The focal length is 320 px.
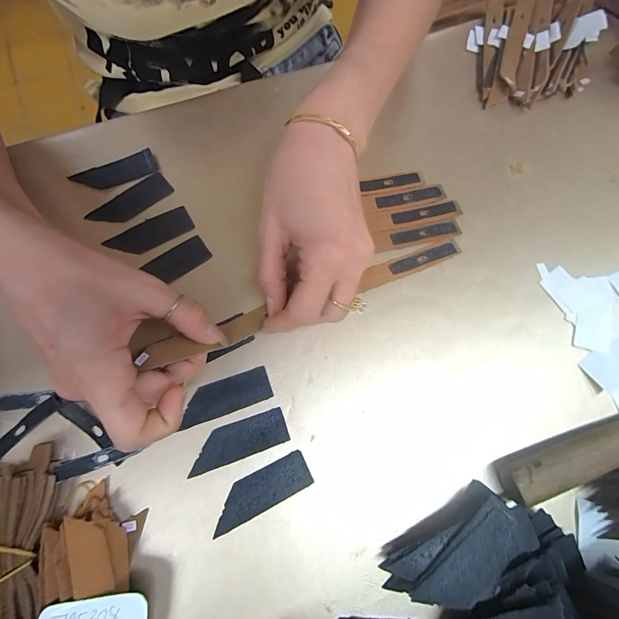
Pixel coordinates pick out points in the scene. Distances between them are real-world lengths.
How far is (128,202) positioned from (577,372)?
1.185 ft

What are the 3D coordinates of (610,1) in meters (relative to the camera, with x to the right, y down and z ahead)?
(0.306, -0.313, 0.327)

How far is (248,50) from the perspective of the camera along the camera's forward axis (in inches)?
11.60

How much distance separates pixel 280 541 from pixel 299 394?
8.7cm

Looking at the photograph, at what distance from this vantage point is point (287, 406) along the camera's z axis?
0.713 ft

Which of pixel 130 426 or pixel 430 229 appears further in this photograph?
pixel 430 229

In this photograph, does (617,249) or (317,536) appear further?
(617,249)

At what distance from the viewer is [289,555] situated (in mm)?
192

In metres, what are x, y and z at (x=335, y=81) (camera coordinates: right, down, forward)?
(0.016, -0.138, 0.195)

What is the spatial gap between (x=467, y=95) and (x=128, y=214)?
321 millimetres

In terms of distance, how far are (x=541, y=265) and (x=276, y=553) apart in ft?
0.911

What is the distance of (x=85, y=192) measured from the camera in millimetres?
255

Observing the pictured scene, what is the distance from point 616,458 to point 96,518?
12.33 inches

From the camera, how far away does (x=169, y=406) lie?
0.171 metres

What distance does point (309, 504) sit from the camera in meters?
0.200

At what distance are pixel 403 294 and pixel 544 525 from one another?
0.549 feet

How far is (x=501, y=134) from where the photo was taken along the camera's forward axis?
287 mm

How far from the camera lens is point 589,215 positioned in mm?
269

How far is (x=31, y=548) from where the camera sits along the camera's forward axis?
0.175m

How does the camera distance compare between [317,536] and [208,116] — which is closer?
[317,536]

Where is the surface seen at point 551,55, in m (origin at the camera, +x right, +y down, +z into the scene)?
(0.222, -0.232, 0.295)

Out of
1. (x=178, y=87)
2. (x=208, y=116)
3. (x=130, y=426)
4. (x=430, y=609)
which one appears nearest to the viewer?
(x=130, y=426)

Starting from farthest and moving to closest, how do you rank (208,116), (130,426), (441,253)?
(208,116) > (441,253) > (130,426)
